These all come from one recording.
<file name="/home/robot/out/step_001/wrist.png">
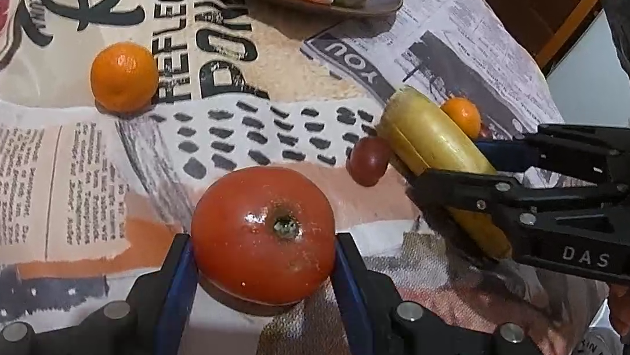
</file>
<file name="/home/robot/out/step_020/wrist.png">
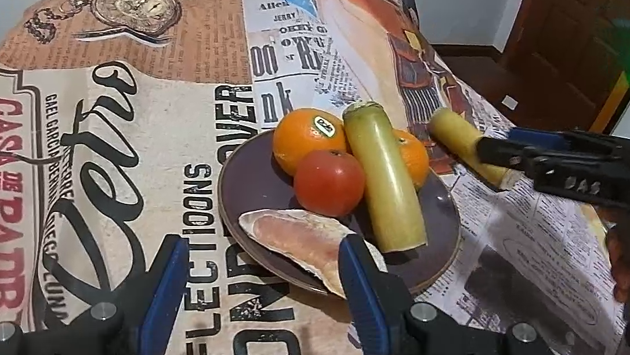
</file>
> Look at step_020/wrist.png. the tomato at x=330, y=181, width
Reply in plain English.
0.049 m wide.
